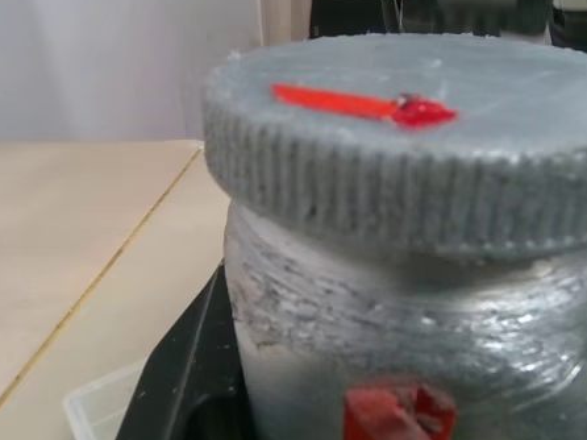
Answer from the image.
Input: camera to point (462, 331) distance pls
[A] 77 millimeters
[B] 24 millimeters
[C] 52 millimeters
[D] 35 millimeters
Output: C
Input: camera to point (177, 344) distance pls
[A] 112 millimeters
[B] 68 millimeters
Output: B
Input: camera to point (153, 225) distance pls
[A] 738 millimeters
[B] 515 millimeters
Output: B
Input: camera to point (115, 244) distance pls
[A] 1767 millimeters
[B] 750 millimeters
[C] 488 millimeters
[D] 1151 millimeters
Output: C
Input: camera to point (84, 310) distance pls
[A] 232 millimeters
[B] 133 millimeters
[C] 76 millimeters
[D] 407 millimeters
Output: D
